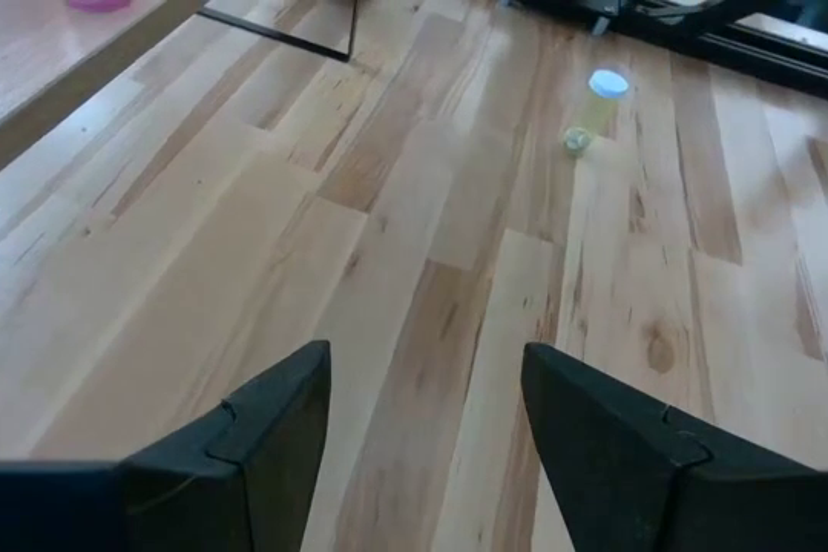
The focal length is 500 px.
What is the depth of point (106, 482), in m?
0.034
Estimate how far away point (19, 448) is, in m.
0.214
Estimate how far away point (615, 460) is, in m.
0.073
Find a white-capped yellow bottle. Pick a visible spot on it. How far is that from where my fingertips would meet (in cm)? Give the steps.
Where the fingertips would meet: pixel (437, 367), depth ≈ 11.0 cm
White-capped yellow bottle: pixel (607, 83), depth ≈ 35.1 cm
Ahead = object depth - fingertip depth = 35.1 - 11.0 = 24.1 cm
Right of the fingertips ≈ 14.4 cm
Down from the fingertips ≈ -15.9 cm
Distance = sqrt(ahead^2 + right^2 + down^2) = sqrt(24.1^2 + 14.4^2 + (-15.9)^2) = 32.3 cm
